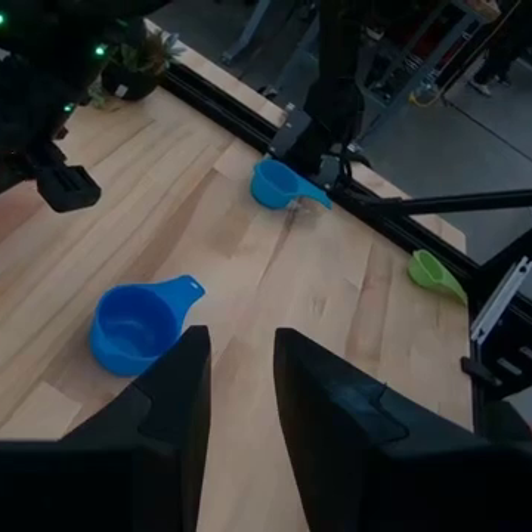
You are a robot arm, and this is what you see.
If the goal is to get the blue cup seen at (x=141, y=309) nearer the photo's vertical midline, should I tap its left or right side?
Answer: Left.
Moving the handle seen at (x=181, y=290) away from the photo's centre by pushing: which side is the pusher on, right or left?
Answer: Right.
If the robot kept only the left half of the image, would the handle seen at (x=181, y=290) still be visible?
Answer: Yes.
